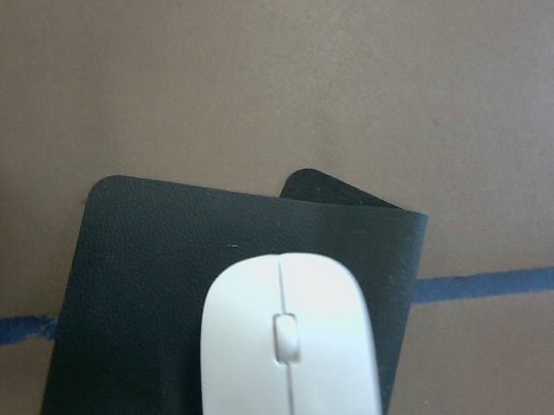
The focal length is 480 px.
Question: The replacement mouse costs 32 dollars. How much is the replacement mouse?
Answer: The replacement mouse costs 32 dollars.

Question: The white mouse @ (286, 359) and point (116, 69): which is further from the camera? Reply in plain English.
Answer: The farther one is point (116, 69).

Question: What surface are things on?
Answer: A plain brown surface with blue tape

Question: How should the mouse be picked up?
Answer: Grip it gently by its two sides, without pressing the buttons or the scroll wheel.

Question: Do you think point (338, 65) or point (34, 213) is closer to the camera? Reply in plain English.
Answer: Point (34, 213) is in front.

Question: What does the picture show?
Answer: A white computer mouse is above a black, leather-textured item, with another dark item partly hidden beneath and blue tape on the brown surface.

